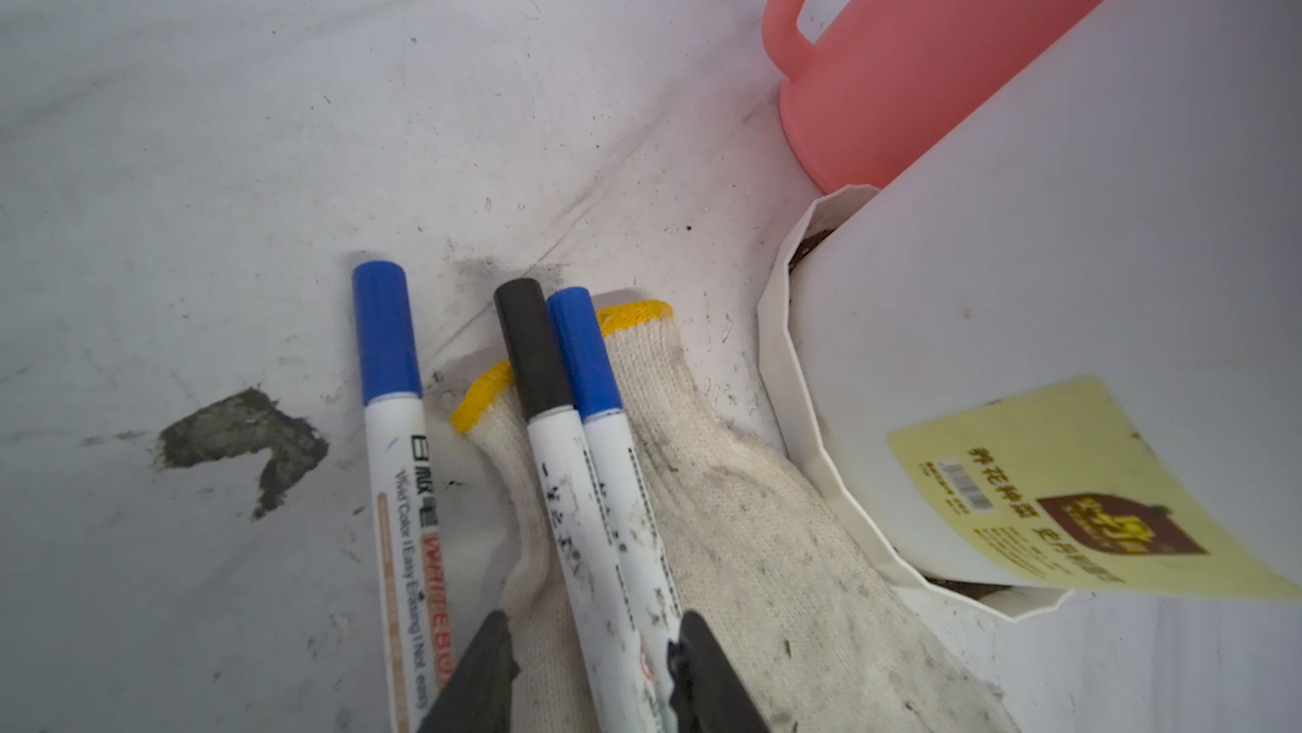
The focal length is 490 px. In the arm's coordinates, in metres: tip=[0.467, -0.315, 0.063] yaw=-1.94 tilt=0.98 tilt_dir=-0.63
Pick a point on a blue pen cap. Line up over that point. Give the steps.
Blue pen cap: pixel (384, 333)
Going straight down, the gripper lands at: (555, 642)
Gap right in the image ≈ -0.050 m
Gap up in the image ≈ 0.064 m
Image right, in the arm's axes = (cos(yaw), sin(yaw)) = (cos(-1.94), sin(-1.94)) = (-0.361, -0.933)
Image up, in the arm's axes = (-sin(yaw), cos(yaw)) = (0.933, -0.361)
Move = gap right × image right + gap up × image up = -0.050 × (-0.361, -0.933) + 0.064 × (0.933, -0.361) = (0.078, 0.024) m
New position = tip + move = (0.467, -0.315) + (0.078, 0.024) = (0.545, -0.291) m
Distance to move = √(0.078² + 0.024²) = 0.082 m
Lined up before moving (within 0.02 m)? 0.082 ≥ 0.02, so no
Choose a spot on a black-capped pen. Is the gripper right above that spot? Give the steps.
Black-capped pen: pixel (572, 536)
Going straight down, the gripper lands at: (555, 642)
Gap right in the image ≈ -0.001 m
Gap up in the image ≈ 0.020 m
Image right, in the arm's axes = (cos(yaw), sin(yaw)) = (cos(-1.94), sin(-1.94)) = (-0.361, -0.933)
Image up, in the arm's axes = (-sin(yaw), cos(yaw)) = (0.933, -0.361)
Move = gap right × image right + gap up × image up = -0.001 × (-0.361, -0.933) + 0.020 × (0.933, -0.361) = (0.019, -0.006) m
New position = tip + move = (0.467, -0.315) + (0.019, -0.006) = (0.486, -0.321) m
Distance to move = √(0.019² + (-0.006)²) = 0.01992 m
Lined up (within 0.02 m)? 0.01992 < 0.02, so yes
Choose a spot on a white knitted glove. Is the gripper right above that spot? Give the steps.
White knitted glove: pixel (783, 574)
Going straight down, the gripper lands at: (555, 642)
Gap right in the image ≈ 0.070 m
Gap up in the image ≈ 0.015 m
Image right, in the arm's axes = (cos(yaw), sin(yaw)) = (cos(-1.94), sin(-1.94)) = (-0.361, -0.933)
Image up, in the arm's axes = (-sin(yaw), cos(yaw)) = (0.933, -0.361)
Move = gap right × image right + gap up × image up = 0.070 × (-0.361, -0.933) + 0.015 × (0.933, -0.361) = (-0.011, -0.071) m
New position = tip + move = (0.467, -0.315) + (-0.011, -0.071) = (0.456, -0.386) m
Distance to move = √((-0.011)² + (-0.071)²) = 0.072 m
Lined up (within 0.02 m)? 0.072 ≥ 0.02, so no
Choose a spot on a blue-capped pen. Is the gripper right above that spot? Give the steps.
Blue-capped pen: pixel (637, 528)
Going straight down, the gripper lands at: (555, 642)
Gap right in the image ≈ 0.016 m
Gap up in the image ≈ 0.023 m
Image right, in the arm's axes = (cos(yaw), sin(yaw)) = (cos(-1.94), sin(-1.94)) = (-0.361, -0.933)
Image up, in the arm's axes = (-sin(yaw), cos(yaw)) = (0.933, -0.361)
Move = gap right × image right + gap up × image up = 0.016 × (-0.361, -0.933) + 0.023 × (0.933, -0.361) = (0.016, -0.023) m
New position = tip + move = (0.467, -0.315) + (0.016, -0.023) = (0.483, -0.338) m
Distance to move = √(0.016² + (-0.023)²) = 0.028 m
Lined up (within 0.02 m)? 0.028 ≥ 0.02, so no
